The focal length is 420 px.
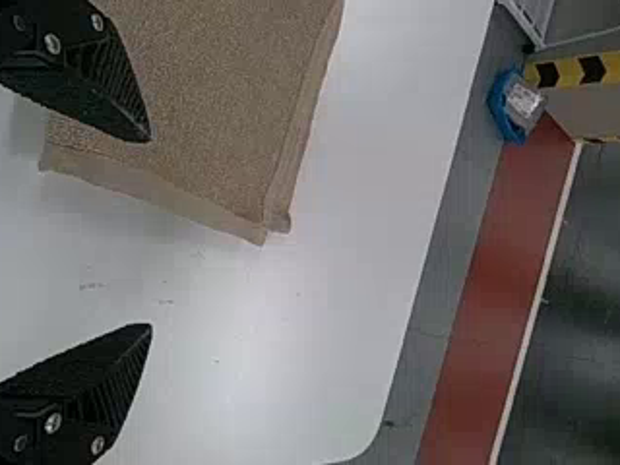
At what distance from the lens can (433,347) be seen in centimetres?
195.1

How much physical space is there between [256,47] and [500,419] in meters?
2.849

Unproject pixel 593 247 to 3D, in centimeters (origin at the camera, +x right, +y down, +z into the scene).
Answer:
(211.6, 10.9, 311.0)

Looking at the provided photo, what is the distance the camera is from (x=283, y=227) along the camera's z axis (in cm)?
31.7

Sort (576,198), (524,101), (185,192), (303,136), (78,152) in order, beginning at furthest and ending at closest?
(576,198) > (524,101) > (303,136) > (185,192) > (78,152)

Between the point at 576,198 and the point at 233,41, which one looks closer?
the point at 233,41

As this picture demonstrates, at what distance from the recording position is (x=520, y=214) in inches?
89.95

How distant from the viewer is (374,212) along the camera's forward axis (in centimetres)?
39.6

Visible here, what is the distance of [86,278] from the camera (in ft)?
0.822

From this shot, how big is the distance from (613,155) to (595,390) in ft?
6.783

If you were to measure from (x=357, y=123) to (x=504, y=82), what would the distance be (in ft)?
5.936

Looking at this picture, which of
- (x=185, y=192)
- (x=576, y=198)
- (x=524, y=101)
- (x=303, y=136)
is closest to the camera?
(x=185, y=192)

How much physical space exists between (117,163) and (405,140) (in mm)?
270

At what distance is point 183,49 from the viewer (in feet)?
0.825

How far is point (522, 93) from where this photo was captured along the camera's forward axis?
1.884 m

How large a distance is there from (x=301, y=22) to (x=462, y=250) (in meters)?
1.839

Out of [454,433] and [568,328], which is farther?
[568,328]

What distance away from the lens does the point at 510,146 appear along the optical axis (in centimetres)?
211.5

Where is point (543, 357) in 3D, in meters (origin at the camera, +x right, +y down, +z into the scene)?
(1.567, 0.839, 2.806)

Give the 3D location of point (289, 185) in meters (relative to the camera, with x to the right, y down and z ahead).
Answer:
(-0.015, -0.036, 0.318)

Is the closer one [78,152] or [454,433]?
[78,152]

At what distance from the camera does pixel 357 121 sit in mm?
365

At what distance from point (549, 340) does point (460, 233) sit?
146.4 centimetres
